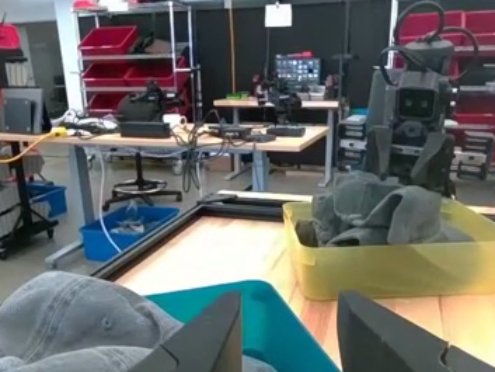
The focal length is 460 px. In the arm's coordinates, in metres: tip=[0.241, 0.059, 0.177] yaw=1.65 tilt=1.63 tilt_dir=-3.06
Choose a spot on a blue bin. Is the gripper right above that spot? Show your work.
Blue bin: at (281, 327)
Going straight down, the gripper lands: below the picture
Error right in the picture ≈ 0.015 m
Error up in the picture ≈ 0.248 m
Picture right, in the arm's axes = (cos(yaw), sin(yaw)) = (cos(1.65), sin(1.65)) = (-0.079, 0.997)
Picture up, in the arm's axes = (-sin(yaw), cos(yaw)) = (-0.997, -0.079)
Move = error right * picture right + error up * picture up = 0.015 * (-0.079, 0.997) + 0.248 * (-0.997, -0.079) = (-0.248, -0.005) m
Target = tip + move = (0.241, 0.059) + (-0.248, -0.005) = (-0.007, 0.054) m
Length of the move = sqrt((-0.248)^2 + (-0.005)^2) = 0.248 m
Lined up (within 0.02 m)? 0.248 >= 0.02, so no
